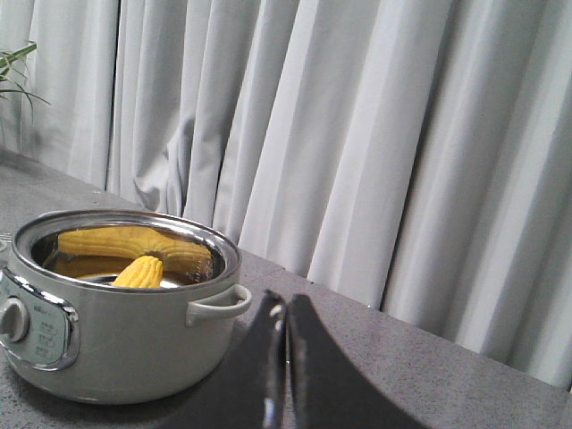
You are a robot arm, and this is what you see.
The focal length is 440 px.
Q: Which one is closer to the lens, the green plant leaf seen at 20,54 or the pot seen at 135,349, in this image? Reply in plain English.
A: When the green plant leaf seen at 20,54 and the pot seen at 135,349 are compared by distance to the camera, the closer is the pot.
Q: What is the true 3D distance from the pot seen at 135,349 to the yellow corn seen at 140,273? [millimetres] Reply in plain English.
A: The Euclidean distance from the pot seen at 135,349 to the yellow corn seen at 140,273 measures 145 mm.
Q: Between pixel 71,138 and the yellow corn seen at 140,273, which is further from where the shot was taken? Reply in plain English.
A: For the yellow corn seen at 140,273 versus pixel 71,138, the deeper object is pixel 71,138.
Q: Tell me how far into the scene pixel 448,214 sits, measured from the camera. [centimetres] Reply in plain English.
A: Relative to the camera, pixel 448,214 sits at a depth of 70.7 cm.
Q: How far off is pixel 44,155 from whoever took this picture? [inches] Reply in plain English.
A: Looking through the camera, pixel 44,155 is about 51.9 in away.
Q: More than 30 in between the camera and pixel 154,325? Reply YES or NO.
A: NO
